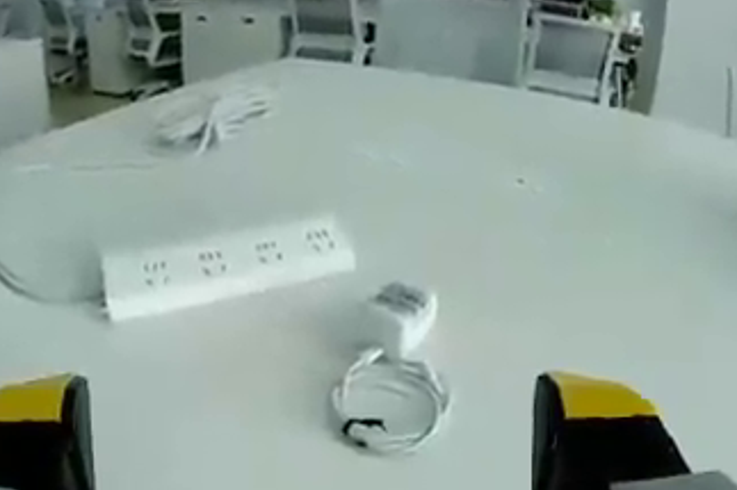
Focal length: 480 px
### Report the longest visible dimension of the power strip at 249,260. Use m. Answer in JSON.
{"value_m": 0.198}

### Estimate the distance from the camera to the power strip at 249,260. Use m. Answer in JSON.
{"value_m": 0.367}

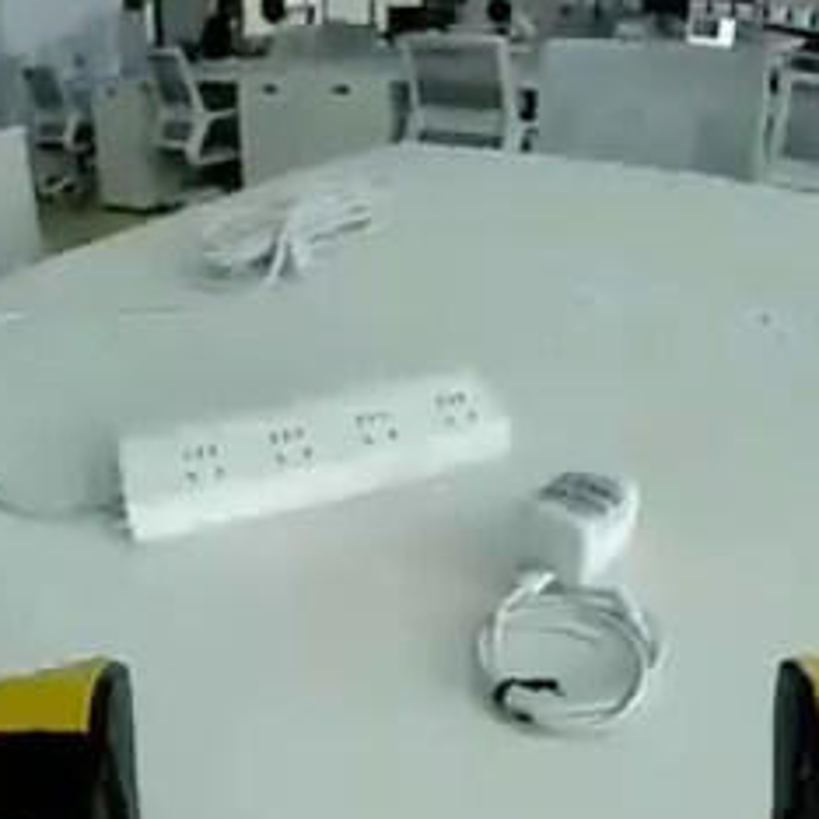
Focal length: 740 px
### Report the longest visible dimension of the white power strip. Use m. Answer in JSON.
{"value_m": 0.199}

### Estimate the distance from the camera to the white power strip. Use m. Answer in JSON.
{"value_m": 0.365}

